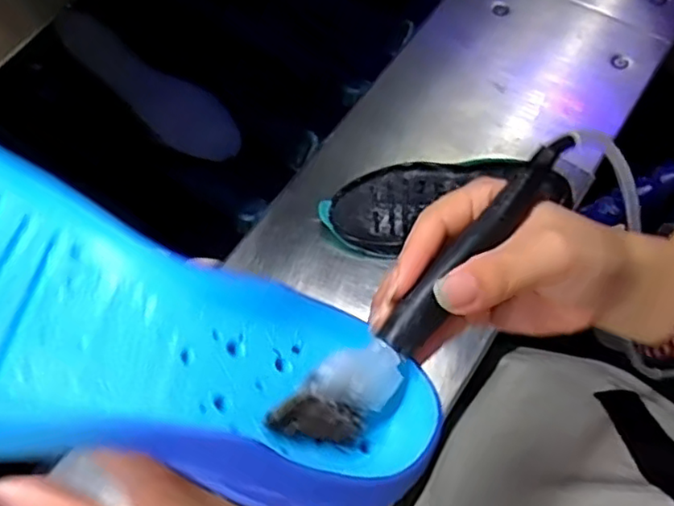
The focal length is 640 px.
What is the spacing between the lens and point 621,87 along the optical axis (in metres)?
0.661

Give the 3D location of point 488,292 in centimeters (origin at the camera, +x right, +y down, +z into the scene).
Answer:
(5.8, 1.5, 24.6)

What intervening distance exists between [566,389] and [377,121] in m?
0.294

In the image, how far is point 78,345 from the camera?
22.0cm

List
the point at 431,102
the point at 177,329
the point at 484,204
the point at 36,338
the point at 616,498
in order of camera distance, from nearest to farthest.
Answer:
the point at 36,338 → the point at 177,329 → the point at 484,204 → the point at 616,498 → the point at 431,102

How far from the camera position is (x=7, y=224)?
0.230 metres

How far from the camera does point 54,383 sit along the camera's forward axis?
20.8 cm

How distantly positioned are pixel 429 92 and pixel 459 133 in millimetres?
51

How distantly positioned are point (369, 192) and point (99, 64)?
31.2cm

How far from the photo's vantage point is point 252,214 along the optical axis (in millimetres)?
636

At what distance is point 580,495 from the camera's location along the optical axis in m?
0.397

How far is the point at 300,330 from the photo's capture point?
259mm

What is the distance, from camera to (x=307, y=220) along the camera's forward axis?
23.33 inches

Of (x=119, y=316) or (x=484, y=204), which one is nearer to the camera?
(x=119, y=316)

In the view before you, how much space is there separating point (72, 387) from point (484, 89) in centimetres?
53.5

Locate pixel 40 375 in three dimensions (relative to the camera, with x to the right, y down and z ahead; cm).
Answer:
(-9.5, 3.9, 20.7)

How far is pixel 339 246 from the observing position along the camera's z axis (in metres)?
0.575

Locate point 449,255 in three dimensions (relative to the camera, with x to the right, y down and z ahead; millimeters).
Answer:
(46, 1, 260)

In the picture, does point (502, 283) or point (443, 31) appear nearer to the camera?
point (502, 283)

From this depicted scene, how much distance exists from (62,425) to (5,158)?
98 mm

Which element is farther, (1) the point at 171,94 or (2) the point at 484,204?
(1) the point at 171,94

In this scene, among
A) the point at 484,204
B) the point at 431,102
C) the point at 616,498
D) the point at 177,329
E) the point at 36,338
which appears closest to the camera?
the point at 36,338

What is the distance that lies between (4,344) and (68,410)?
0.030 meters
